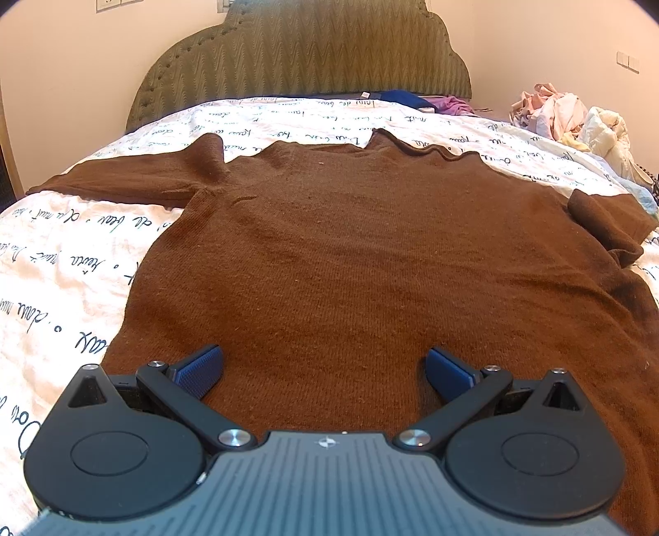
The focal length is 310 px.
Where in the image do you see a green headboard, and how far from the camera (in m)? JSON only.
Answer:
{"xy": [304, 54], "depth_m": 0.981}

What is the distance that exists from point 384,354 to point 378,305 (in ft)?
0.104

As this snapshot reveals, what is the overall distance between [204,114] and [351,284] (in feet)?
1.716

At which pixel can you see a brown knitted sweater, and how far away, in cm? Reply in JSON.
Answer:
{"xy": [350, 256], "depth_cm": 19.4}

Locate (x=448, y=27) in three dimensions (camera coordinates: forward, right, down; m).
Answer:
(1.334, 0.786, -1.577)

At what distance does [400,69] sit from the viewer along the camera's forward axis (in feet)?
4.238

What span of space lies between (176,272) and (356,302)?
0.108 metres

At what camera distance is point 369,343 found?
144mm

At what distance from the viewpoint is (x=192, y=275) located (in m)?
0.170

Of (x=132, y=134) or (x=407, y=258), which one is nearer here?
(x=407, y=258)

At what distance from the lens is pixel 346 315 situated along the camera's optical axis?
0.156 meters

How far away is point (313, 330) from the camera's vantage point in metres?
0.148

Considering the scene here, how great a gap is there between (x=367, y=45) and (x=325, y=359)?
4.878 ft

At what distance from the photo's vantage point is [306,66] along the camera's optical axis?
1.019m

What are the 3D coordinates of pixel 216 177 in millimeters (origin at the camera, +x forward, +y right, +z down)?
(269, -103, -96)

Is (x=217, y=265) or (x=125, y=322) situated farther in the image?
(x=217, y=265)

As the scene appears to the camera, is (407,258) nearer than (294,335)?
No

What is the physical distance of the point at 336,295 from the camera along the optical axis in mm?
166

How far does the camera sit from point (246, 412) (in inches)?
4.48
